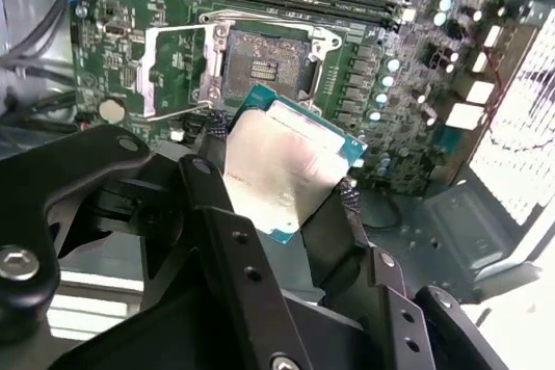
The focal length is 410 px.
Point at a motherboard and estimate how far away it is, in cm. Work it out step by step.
Position in the image: (363, 38)
Opposite edges: (76, 74), (472, 74)
Size in the image = 472 − 76 = 396 px
True size ≈ 29.3 cm
Distance from the camera = focal length × true size / size in the image = 410 × 29.3 / 396 = 30.3 cm
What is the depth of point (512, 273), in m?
0.237
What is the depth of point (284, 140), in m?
0.138
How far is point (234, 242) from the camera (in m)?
0.084
